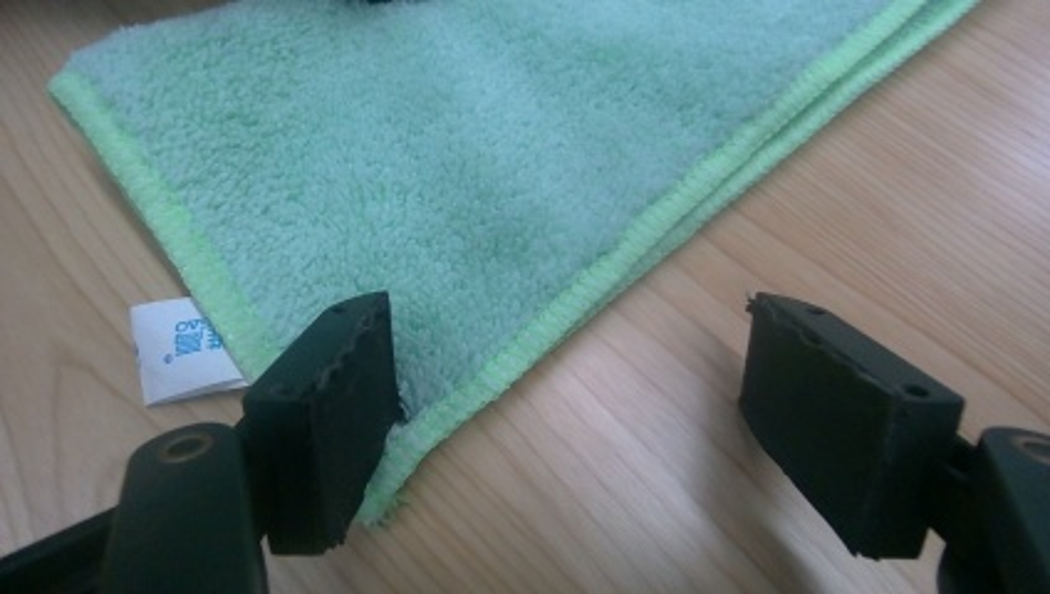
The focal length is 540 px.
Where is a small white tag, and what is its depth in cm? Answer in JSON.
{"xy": [186, 367], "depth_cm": 11.1}
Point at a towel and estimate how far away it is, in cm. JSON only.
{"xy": [461, 154], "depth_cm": 11.5}
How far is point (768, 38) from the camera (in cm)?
13.8
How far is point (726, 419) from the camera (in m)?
0.104
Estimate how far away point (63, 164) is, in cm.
13.6
